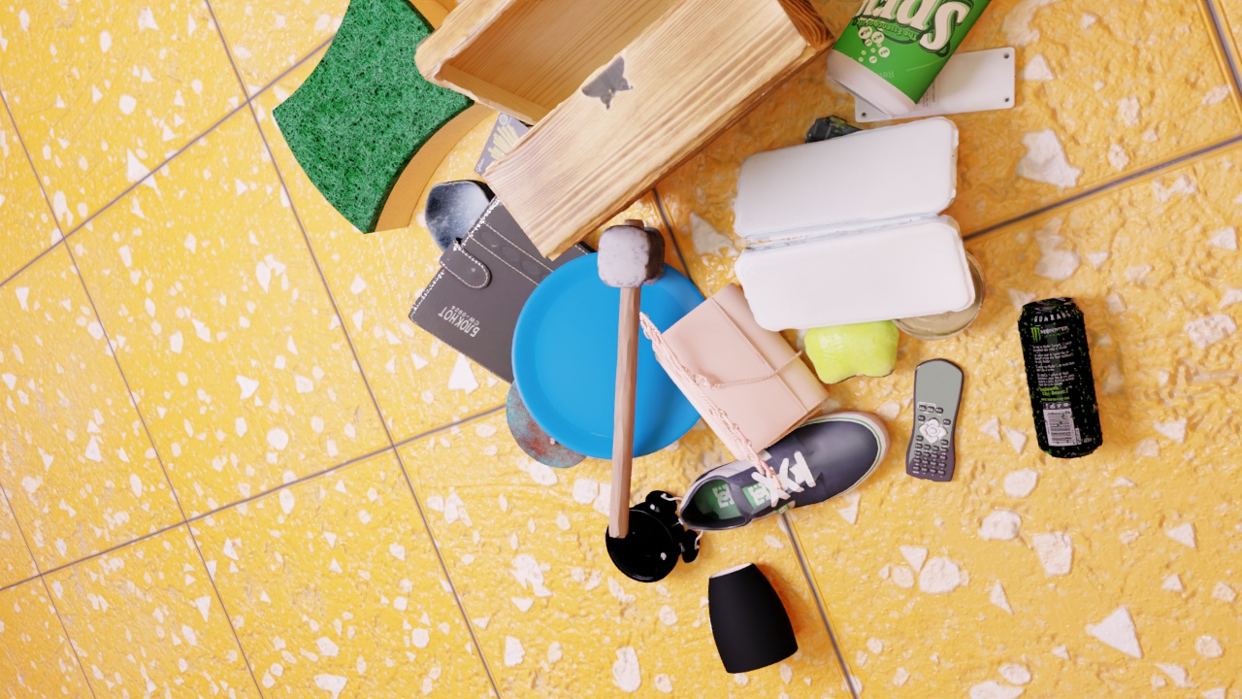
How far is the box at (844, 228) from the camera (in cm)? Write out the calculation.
Edges: (734, 263), (977, 263)
Actual span ≈ 21.8 cm
Span in pixels = 977 - 734 = 243 px
Focal length ≈ 890 px
Depth = focal length * actual span / span in pixels = 890 * 21.8 / 243 = 79.8 cm
